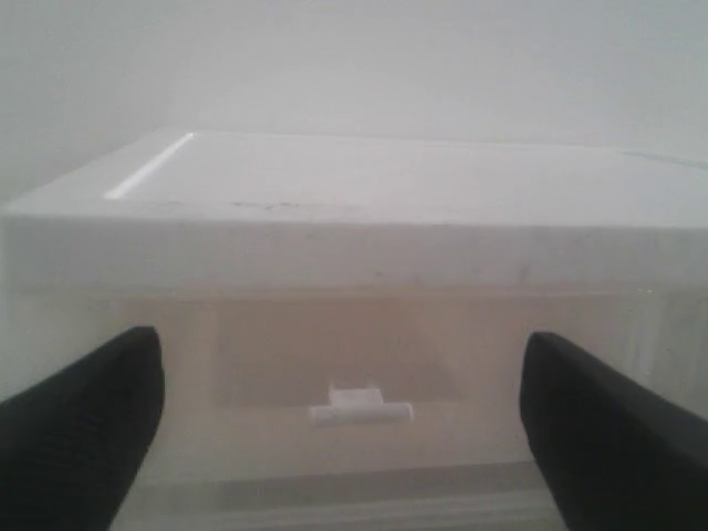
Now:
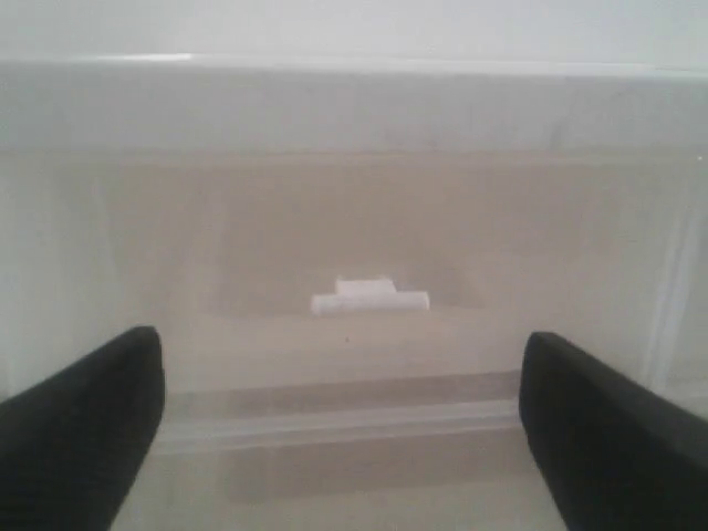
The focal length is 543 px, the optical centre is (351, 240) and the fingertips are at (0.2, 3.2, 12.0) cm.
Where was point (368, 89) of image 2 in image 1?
[362, 238]
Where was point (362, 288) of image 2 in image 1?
[353, 399]
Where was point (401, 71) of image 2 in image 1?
[390, 223]
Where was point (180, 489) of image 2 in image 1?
out of view
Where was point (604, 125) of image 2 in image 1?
[565, 264]
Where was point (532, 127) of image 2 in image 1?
[503, 267]
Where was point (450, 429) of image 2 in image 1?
[438, 521]
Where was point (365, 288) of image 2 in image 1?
[356, 399]
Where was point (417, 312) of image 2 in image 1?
[402, 419]
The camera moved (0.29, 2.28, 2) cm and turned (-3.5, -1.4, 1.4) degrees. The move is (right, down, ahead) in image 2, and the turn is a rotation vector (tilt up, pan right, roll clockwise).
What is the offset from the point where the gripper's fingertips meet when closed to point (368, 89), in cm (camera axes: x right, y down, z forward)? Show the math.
In image 1: (362, 238)
Lens distortion: small
With the camera's turn undone = (362, 238) rotated by (3.5, 1.4, -1.4) degrees = (375, 204)
Disparity in y = 204 - 89 = 115 px
Pixels from centre = 204 - 240 = -36 px
Depth = (focal length * move down - pixels from centre * move ahead) / disparity = (543 * 2.28 - (-36) * 2) / 115 = (1238.04 - (-72)) / 115 = 1310.04 / 115 = 11.4 cm
Right of the camera = (x - centre x) * depth / focal length = (368 - 351) * 11.4 / 543 = 0.4 cm
Down from the camera = (y - centre y) * depth / focal length = (89 - 240) * 11.4 / 543 = -3.2 cm
From the fingertips = (right, down, depth) - fingertips = (0.4, -3.2, 11.4) - (0.2, 3.2, 12.0) = (0.2, -6.4, -0.6) cm
Between the fingers? no
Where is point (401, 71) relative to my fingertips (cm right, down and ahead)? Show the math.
In image 1: (390, 223)
Lens distortion: small
With the camera's turn undone = (390, 223) rotated by (3.5, 1.4, -1.4) degrees = (403, 189)
Disparity in y = 189 - 71 = 118 px
Pixels from centre = 189 - 240 = -51 px
Depth = (focal length * move down - pixels from centre * move ahead) / disparity = (543 * 2.28 - (-51) * 2) / 118 = (1238.04 - (-102)) / 118 = 1340.04 / 118 = 11.4 cm
Right of the camera = (x - centre x) * depth / focal length = (401 - 351) * 11.4 / 543 = 1.0 cm
Down from the camera = (y - centre y) * depth / focal length = (71 - 240) * 11.4 / 543 = -3.5 cm
From the fingertips = (right, down, depth) - fingertips = (1.0, -3.5, 11.4) - (0.2, 3.2, 12.0) = (0.8, -6.7, -0.6) cm
Between the fingers? no
